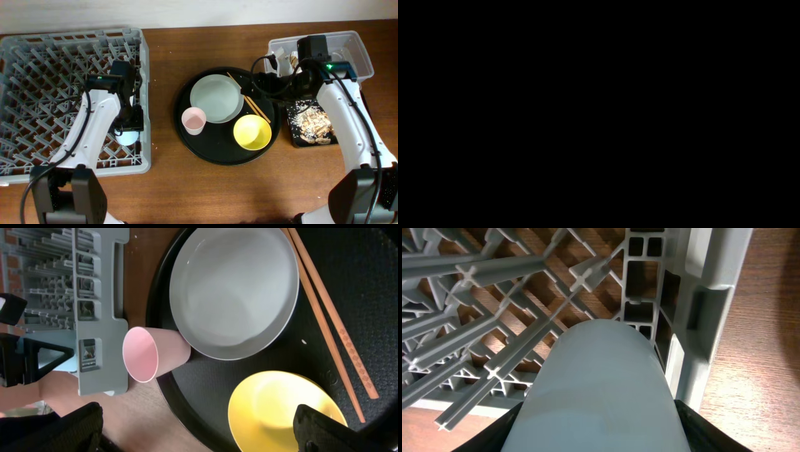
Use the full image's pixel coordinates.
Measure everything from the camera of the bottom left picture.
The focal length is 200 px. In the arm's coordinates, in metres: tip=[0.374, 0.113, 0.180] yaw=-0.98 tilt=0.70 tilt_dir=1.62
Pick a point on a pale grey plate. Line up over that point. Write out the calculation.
Pale grey plate: at (233, 287)
Where the gripper would land: (286, 358)
Gap right in the image ~ -0.071 m
Gap up in the image ~ 0.090 m
Image right, in the arm's axes = (cos(yaw), sin(yaw)) = (cos(-0.98), sin(-0.98)) = (0.557, -0.830)
Image up, in the arm's axes = (-sin(yaw), cos(yaw)) = (0.830, 0.557)
Move = gap right * image right + gap up * image up = -0.071 * (0.557, -0.830) + 0.090 * (0.830, 0.557) = (0.035, 0.109) m
Target = tip + move = (0.374, 0.113) + (0.035, 0.109) = (0.409, 0.222) m
Distance to move = sqrt(0.035**2 + 0.109**2) = 0.114 m
Lined up to begin with (within 0.02 m)? 0.114 >= 0.02, so no
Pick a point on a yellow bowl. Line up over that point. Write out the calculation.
Yellow bowl: at (286, 408)
Where the gripper would land: (286, 358)
Gap right in the image ~ 0.004 m
Gap up in the image ~ -0.063 m
Image right, in the arm's axes = (cos(yaw), sin(yaw)) = (cos(-0.98), sin(-0.98)) = (0.557, -0.830)
Image up, in the arm's axes = (-sin(yaw), cos(yaw)) = (0.830, 0.557)
Move = gap right * image right + gap up * image up = 0.004 * (0.557, -0.830) + (-0.063) * (0.830, 0.557) = (-0.050, -0.038) m
Target = tip + move = (0.374, 0.113) + (-0.050, -0.038) = (0.324, 0.075) m
Distance to move = sqrt((-0.050)**2 + (-0.038)**2) = 0.063 m
Lined up to begin with (within 0.02 m)? 0.063 >= 0.02, so no
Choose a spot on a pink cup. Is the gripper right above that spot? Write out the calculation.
Pink cup: at (149, 352)
Where the gripper would land: (286, 358)
Gap right in the image ~ -0.195 m
Gap up in the image ~ -0.007 m, ignoring height (the point only appears above the landing spot because of the viewpoint)
Image right, in the arm's axes = (cos(yaw), sin(yaw)) = (cos(-0.98), sin(-0.98)) = (0.557, -0.830)
Image up, in the arm's axes = (-sin(yaw), cos(yaw)) = (0.830, 0.557)
Move = gap right * image right + gap up * image up = -0.195 * (0.557, -0.830) + (-0.007) * (0.830, 0.557) = (-0.114, 0.158) m
Target = tip + move = (0.374, 0.113) + (-0.114, 0.158) = (0.260, 0.271) m
Distance to move = sqrt((-0.114)**2 + 0.158**2) = 0.195 m
Lined up (within 0.02 m)? 0.195 >= 0.02, so no
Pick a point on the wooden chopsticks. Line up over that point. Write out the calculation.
Wooden chopsticks: at (335, 321)
Where the gripper would land: (286, 358)
Gap right in the image ~ 0.048 m
Gap up in the image ~ 0.045 m
Image right, in the arm's axes = (cos(yaw), sin(yaw)) = (cos(-0.98), sin(-0.98)) = (0.557, -0.830)
Image up, in the arm's axes = (-sin(yaw), cos(yaw)) = (0.830, 0.557)
Move = gap right * image right + gap up * image up = 0.048 * (0.557, -0.830) + 0.045 * (0.830, 0.557) = (0.064, -0.015) m
Target = tip + move = (0.374, 0.113) + (0.064, -0.015) = (0.438, 0.098) m
Distance to move = sqrt(0.064**2 + (-0.015)**2) = 0.066 m
Lined up to begin with (within 0.02 m)? 0.066 >= 0.02, so no
